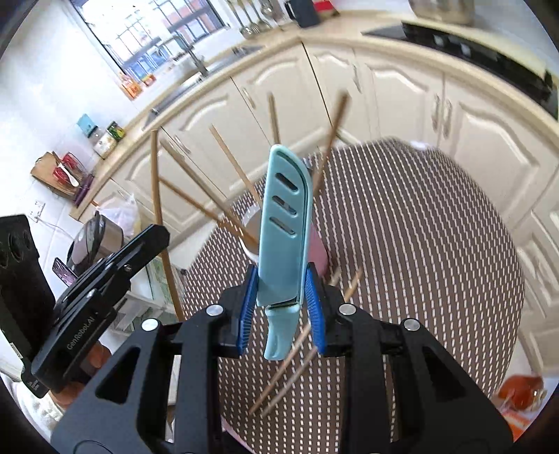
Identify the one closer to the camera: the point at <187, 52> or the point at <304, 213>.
Of the point at <187, 52> and the point at <304, 213>, nearest the camera position is the point at <304, 213>.
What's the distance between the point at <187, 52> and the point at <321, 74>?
The 3D distance between the point at <187, 52> and the point at <321, 74> comes to 91.6cm.
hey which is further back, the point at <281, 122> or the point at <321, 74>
As for the point at <281, 122> and the point at <321, 74>, the farther away is the point at <281, 122>.
